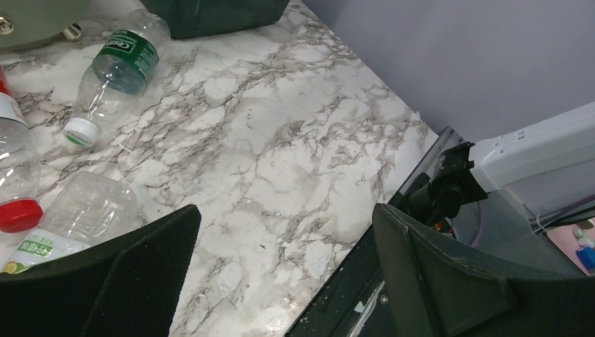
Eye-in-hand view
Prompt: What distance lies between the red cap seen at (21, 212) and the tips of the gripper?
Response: Approx. 0.272 m.

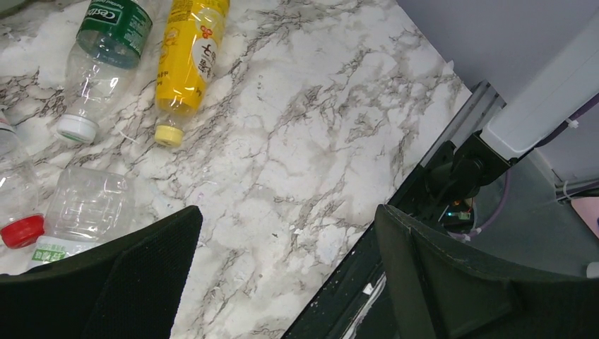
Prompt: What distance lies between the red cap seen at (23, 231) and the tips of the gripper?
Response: Approx. 0.268 m.

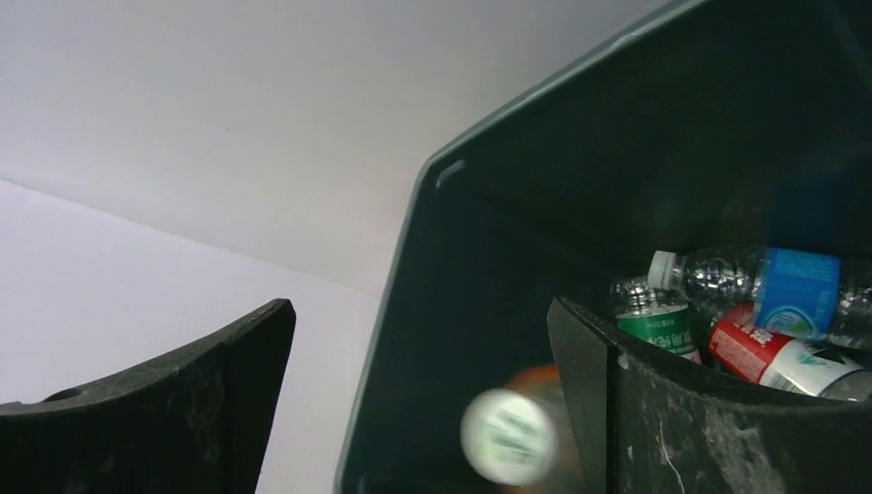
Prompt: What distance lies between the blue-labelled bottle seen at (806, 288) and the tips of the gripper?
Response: Approx. 0.296 m.

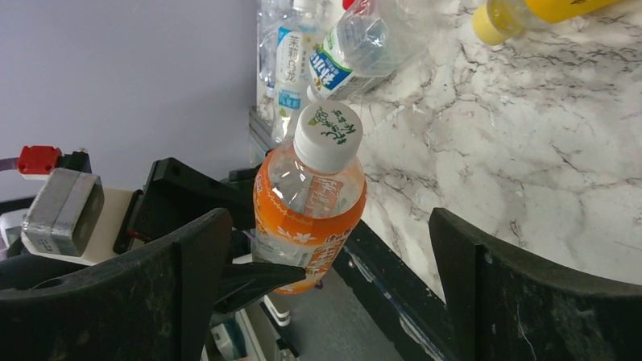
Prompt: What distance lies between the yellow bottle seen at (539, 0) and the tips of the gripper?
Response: Approx. 0.167 m.

